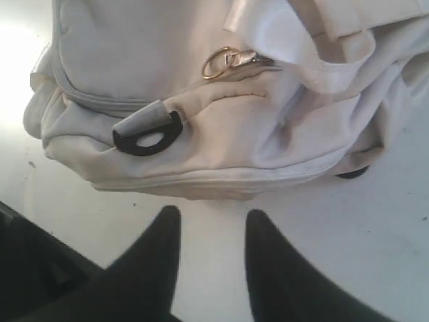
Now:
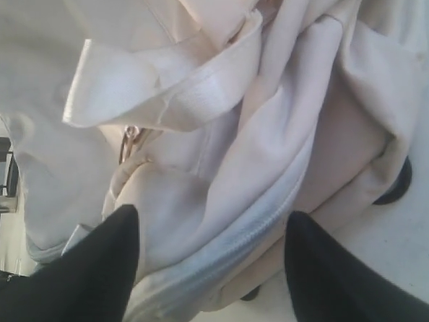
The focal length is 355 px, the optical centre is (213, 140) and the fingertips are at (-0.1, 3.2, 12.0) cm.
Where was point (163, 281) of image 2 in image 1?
[258, 176]
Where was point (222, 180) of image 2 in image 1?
[307, 131]
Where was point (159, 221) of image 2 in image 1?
[260, 139]
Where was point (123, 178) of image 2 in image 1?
[229, 94]
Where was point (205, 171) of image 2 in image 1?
[284, 117]
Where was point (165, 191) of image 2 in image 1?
[267, 122]
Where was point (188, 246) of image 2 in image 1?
[279, 162]
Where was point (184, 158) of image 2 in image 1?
[281, 103]
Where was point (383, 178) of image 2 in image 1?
[357, 164]
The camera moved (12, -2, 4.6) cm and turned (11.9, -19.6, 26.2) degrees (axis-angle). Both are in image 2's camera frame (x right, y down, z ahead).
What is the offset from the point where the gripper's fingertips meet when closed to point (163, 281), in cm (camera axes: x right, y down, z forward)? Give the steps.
In image 1: (258, 176)
Lens distortion: small
Corrected for the turn = (258, 176) rotated by (-11.9, 19.6, -26.2) degrees = (425, 202)
Shift in x = 425 − 163 = 262 px
Pixels from centre = 425 − 213 = 212 px
Depth = (focal length × move right − pixels from centre × move ahead) ÷ shift = (355 × 12 − 212 × 4.6) ÷ 262 = (4260 − 975.2) ÷ 262 = 3284.8 ÷ 262 = 12.5 cm
Right of the camera = (x − centre x) × depth ÷ focal length = (163 − 213) × 12.5 ÷ 355 = -1.8 cm
Down from the camera = (y − centre y) × depth ÷ focal length = (281 − 140) × 12.5 ÷ 355 = 5.0 cm
From the fingertips = (right, down, depth) − fingertips = (-1.8, 5.0, 12.5) − (-0.1, 3.2, 12.0) = (-1.7, 1.8, 0.5) cm
Is that point where the fingertips would close? no
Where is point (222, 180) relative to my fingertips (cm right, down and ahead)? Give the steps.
In image 1: (307, 131)
Lens distortion: small
Corrected for the turn = (307, 131) rotated by (-11.9, 19.6, -26.2) degrees = (454, 129)
Shift in x = 454 − 222 = 232 px
Pixels from centre = 454 − 213 = 241 px
Depth = (focal length × move right − pixels from centre × move ahead) ÷ shift = (355 × 12 − 241 × 4.6) ÷ 232 = (4260 − 1108.6) ÷ 232 = 3151.4 ÷ 232 = 13.6 cm
Right of the camera = (x − centre x) × depth ÷ focal length = (222 − 213) × 13.6 ÷ 355 = 0.3 cm
Down from the camera = (y − centre y) × depth ÷ focal length = (180 − 140) × 13.6 ÷ 355 = 1.5 cm
From the fingertips = (right, down, depth) − fingertips = (0.3, 1.5, 13.6) − (-0.1, 3.2, 12.0) = (0.4, -1.7, 1.6) cm
Is that point where the fingertips would close? no
